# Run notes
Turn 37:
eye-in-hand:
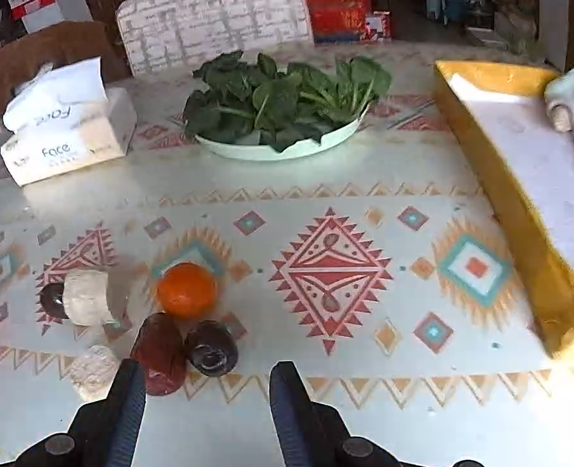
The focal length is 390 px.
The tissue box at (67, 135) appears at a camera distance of 341 mm.
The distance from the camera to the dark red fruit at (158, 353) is 172 mm.
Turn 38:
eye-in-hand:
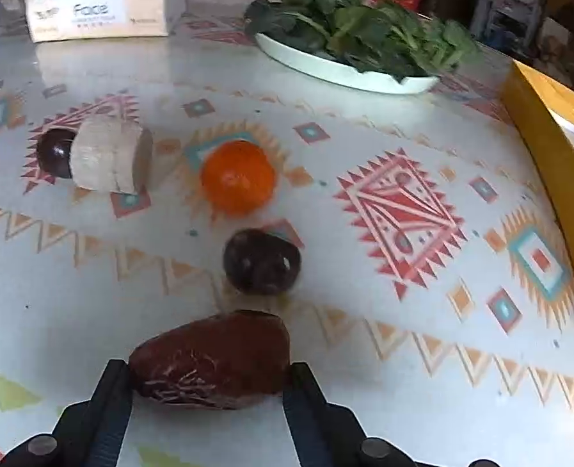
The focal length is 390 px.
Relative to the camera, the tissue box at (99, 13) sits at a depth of 282 mm.
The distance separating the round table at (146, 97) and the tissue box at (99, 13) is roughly 135 mm.
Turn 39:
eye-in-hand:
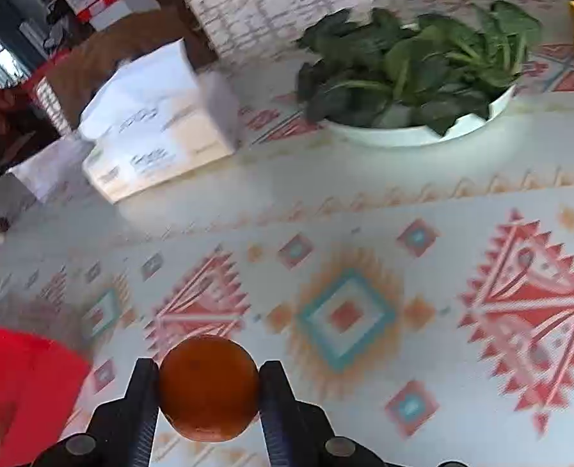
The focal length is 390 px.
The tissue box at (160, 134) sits 309 mm from the camera.
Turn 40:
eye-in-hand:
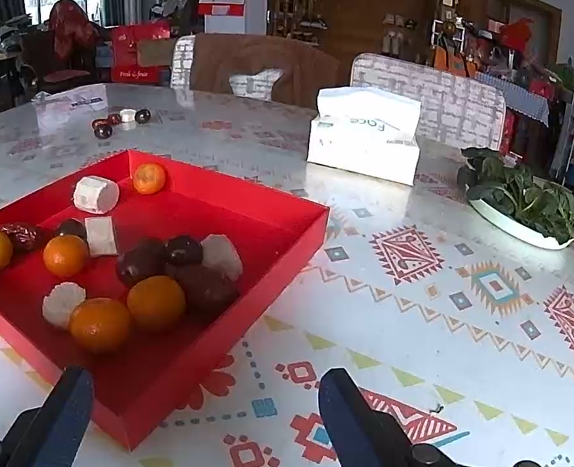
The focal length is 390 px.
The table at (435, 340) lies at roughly 257 mm from the camera.
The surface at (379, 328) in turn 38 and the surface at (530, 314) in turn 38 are 89 mm apart.
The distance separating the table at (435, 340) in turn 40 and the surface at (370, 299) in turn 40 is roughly 58 mm.
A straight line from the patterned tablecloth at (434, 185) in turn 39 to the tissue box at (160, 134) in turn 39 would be 217 mm long.
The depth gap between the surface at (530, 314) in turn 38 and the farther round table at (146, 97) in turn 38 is 70 mm.
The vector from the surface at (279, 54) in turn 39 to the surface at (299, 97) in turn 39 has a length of 189 mm.
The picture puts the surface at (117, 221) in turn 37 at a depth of 298 mm.
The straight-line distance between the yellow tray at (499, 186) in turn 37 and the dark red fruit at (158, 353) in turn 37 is 233 mm.
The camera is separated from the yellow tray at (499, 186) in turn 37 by 237 mm.
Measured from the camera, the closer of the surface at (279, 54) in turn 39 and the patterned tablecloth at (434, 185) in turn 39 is the patterned tablecloth at (434, 185) in turn 39.
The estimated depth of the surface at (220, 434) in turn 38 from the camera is 111 mm.
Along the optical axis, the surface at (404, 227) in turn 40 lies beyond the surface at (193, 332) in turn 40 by 157 mm.
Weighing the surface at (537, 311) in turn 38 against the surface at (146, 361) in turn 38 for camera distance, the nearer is the surface at (146, 361) in turn 38.
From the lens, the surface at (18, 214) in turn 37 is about 333 mm away.
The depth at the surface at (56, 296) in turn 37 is 213 mm.
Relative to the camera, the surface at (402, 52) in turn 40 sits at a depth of 3132 mm.
